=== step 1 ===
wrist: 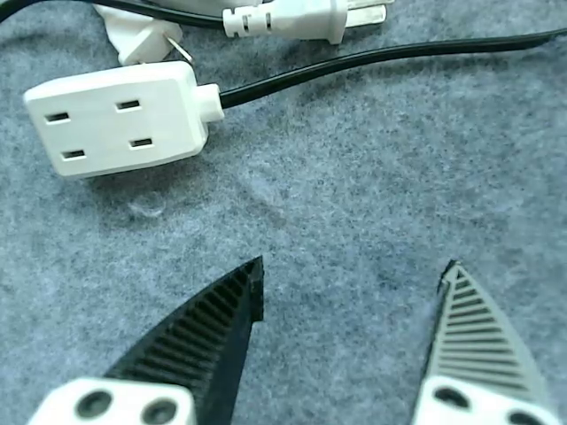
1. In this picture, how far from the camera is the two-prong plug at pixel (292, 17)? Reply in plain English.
Approximately 167 millimetres.
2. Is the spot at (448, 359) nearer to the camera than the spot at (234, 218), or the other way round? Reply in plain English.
The spot at (448, 359), I think.
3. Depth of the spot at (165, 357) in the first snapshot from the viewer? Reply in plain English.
Its depth is about 89 millimetres.
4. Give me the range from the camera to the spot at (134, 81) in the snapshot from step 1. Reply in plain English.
It's 148 millimetres away.
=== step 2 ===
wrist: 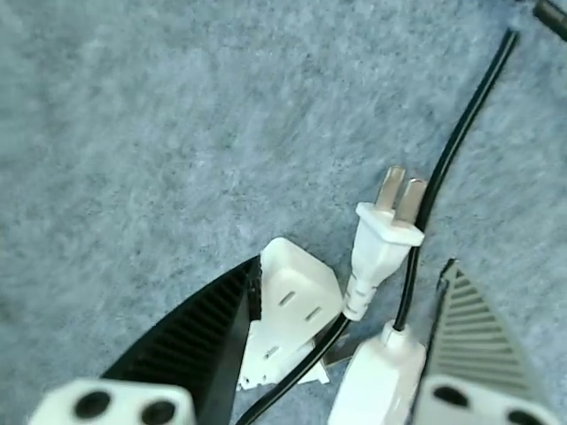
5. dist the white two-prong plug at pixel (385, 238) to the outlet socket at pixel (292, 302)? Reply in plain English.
38 millimetres
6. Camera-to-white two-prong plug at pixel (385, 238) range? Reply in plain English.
Its depth is about 128 millimetres.
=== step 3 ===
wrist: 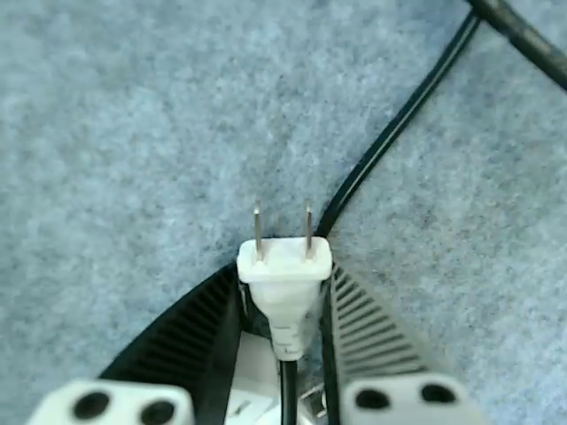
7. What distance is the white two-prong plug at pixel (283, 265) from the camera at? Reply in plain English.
107 millimetres.
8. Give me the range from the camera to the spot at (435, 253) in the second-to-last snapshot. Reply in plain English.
The spot at (435, 253) in the second-to-last snapshot sits about 154 millimetres away.
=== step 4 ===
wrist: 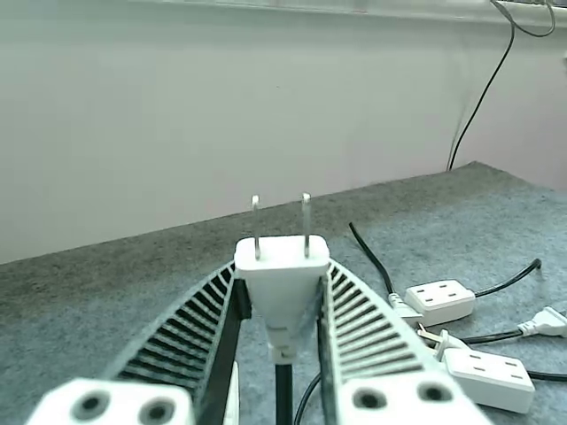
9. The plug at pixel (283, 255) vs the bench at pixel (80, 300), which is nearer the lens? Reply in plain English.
Closer: the plug
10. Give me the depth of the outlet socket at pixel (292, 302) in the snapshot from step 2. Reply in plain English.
Roughly 137 millimetres from the viewpoint.
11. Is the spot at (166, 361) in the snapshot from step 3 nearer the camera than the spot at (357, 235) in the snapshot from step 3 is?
yes
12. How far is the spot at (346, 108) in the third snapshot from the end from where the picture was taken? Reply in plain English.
123 millimetres or so.
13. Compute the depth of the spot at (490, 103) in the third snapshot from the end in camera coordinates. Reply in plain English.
I'd estimate 128 millimetres.
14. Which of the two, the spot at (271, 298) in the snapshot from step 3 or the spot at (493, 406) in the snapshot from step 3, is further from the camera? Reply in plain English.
The spot at (493, 406) in the snapshot from step 3 is further away.
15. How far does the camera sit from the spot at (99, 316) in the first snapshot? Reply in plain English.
It's roughly 191 millimetres from the lens.
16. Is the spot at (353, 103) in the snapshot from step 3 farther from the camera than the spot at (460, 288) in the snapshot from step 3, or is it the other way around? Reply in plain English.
The spot at (460, 288) in the snapshot from step 3 is more distant.
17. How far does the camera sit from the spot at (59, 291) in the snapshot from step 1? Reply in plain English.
193 millimetres from the camera.
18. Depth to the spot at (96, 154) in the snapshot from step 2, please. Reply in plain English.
About 121 millimetres.
